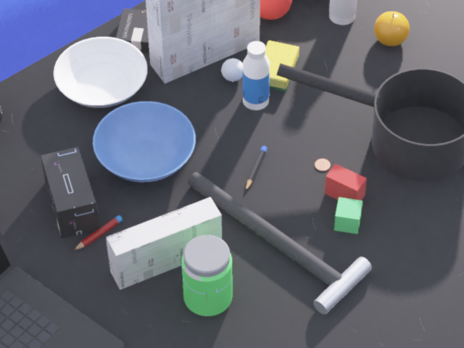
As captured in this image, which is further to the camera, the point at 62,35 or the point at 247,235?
the point at 62,35

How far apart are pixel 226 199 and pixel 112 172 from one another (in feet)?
0.68

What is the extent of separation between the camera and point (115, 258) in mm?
2148

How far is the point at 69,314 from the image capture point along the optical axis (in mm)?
2167

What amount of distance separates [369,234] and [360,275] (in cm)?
9.8

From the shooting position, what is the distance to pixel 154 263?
2.20 meters

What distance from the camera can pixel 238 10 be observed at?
8.027ft

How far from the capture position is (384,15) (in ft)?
8.23

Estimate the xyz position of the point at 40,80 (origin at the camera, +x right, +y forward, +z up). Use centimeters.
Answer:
(-33.5, 248.8, 16.5)

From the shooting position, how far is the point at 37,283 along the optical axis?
2203 mm

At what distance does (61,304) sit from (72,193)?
18.0 cm

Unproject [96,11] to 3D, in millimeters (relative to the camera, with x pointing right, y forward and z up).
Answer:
(-359, 3748, 430)

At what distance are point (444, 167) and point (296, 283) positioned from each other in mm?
325

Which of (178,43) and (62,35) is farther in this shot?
(62,35)

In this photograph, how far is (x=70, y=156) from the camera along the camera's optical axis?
228.6cm

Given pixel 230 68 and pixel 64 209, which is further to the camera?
pixel 230 68

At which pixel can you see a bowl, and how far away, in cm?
(100, 72), 249.4 cm

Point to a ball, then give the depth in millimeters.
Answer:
(232,69), 2454 millimeters

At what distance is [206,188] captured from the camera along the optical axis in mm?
2304
